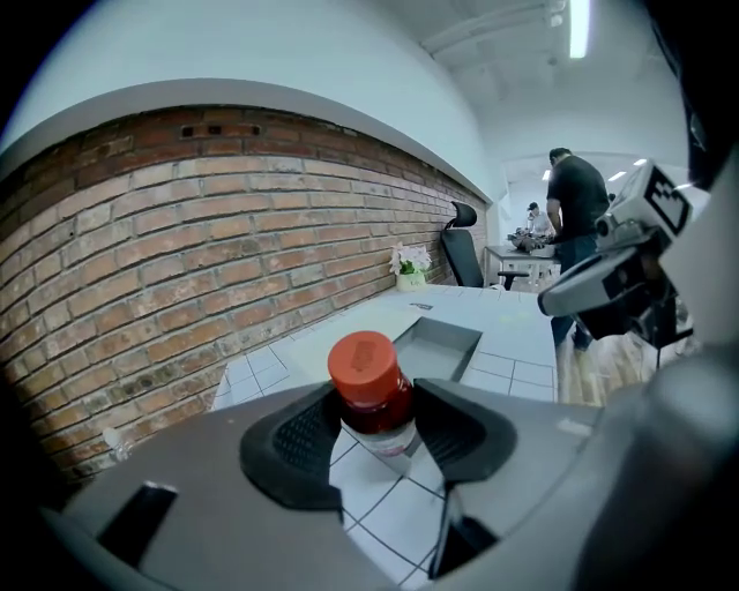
[INFO] small bottle pixel: (371,390)
